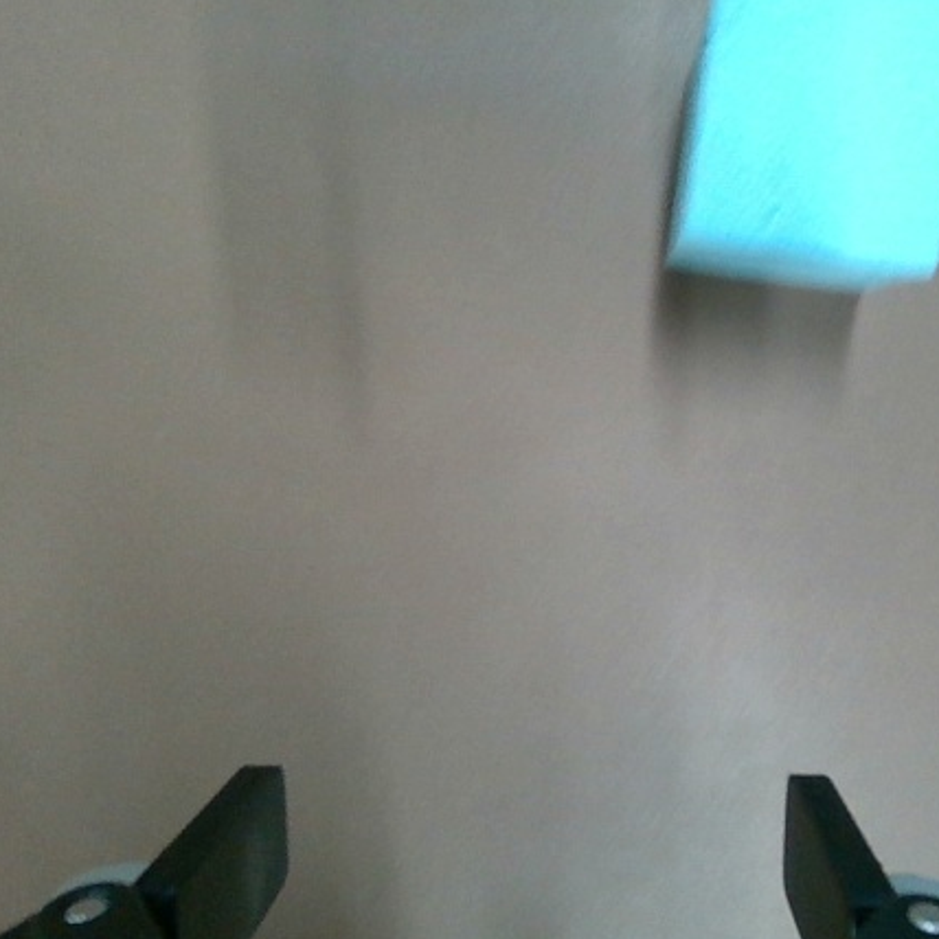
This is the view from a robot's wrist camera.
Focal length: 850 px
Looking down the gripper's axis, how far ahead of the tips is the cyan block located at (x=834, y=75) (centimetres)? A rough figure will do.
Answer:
about 3 cm
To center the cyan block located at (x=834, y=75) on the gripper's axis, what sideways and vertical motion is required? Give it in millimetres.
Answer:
right by 64 mm and up by 152 mm
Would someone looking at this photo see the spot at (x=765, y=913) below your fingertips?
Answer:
yes
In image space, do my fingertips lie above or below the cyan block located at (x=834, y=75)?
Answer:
below
